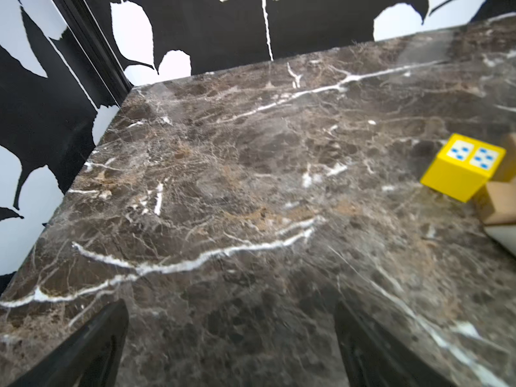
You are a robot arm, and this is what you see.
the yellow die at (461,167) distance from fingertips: 6.9 inches
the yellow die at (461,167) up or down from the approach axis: up
